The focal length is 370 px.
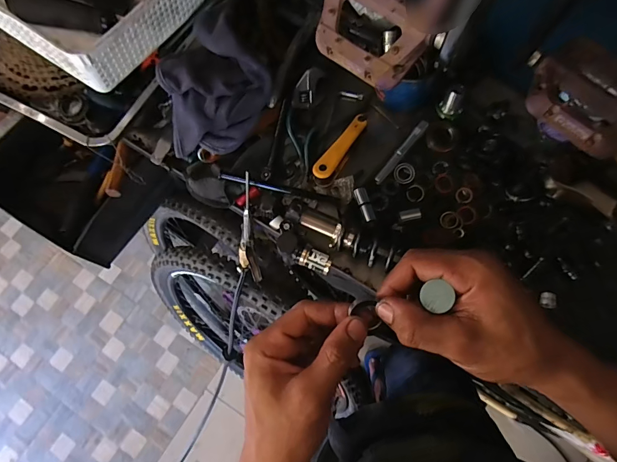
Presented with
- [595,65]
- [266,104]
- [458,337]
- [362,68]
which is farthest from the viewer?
[266,104]

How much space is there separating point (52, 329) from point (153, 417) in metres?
0.503

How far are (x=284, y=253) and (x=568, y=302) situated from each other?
0.406 metres

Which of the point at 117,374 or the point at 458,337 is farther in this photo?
the point at 117,374

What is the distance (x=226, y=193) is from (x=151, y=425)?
1.129m

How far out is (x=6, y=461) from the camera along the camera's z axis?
129.8cm

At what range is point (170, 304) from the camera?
1.150 meters

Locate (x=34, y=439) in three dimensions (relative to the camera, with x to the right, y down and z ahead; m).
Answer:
(-0.920, 0.704, 1.312)

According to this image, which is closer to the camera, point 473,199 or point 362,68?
point 362,68

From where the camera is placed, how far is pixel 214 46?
0.504 m

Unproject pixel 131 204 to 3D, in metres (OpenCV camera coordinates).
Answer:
(-0.397, -0.060, 0.860)

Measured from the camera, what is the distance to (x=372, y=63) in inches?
11.19

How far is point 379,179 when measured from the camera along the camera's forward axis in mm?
577

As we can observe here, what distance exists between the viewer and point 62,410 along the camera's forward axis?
1.332m

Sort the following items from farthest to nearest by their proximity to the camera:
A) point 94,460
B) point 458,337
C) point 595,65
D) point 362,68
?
point 94,460 > point 595,65 > point 362,68 > point 458,337

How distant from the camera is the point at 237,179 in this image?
1.805ft

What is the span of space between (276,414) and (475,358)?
0.135m

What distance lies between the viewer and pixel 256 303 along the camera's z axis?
29.53 inches

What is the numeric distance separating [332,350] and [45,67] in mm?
598

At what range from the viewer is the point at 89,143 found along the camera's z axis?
1.713ft

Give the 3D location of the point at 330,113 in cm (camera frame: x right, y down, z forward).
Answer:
(3.9, -20.0, 62.4)

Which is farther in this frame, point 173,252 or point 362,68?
point 173,252

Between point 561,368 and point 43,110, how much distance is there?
0.698m
